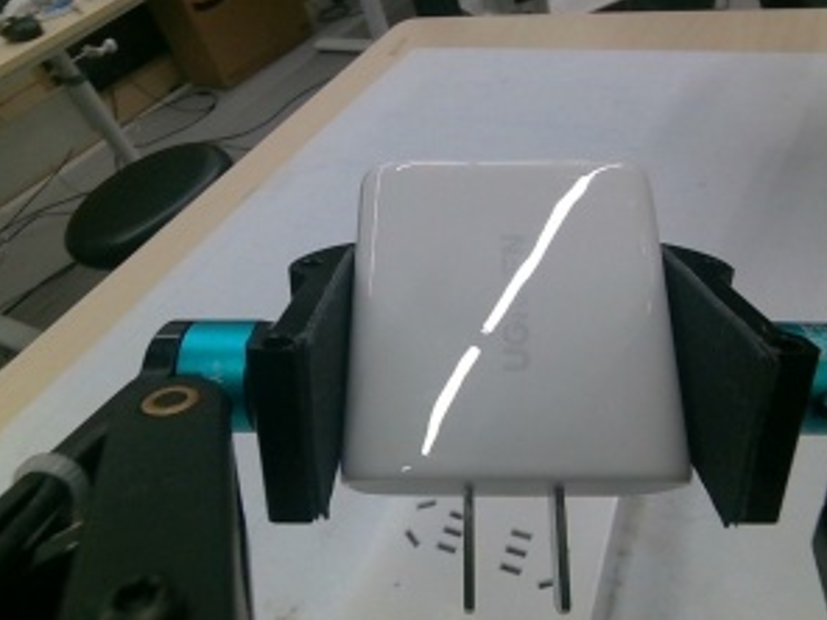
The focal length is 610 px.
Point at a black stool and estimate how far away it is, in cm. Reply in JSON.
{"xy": [138, 199], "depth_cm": 103.8}
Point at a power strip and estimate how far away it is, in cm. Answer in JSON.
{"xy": [412, 571], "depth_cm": 22.1}
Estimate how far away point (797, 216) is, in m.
0.34
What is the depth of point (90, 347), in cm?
41.4
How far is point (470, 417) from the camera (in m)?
0.09
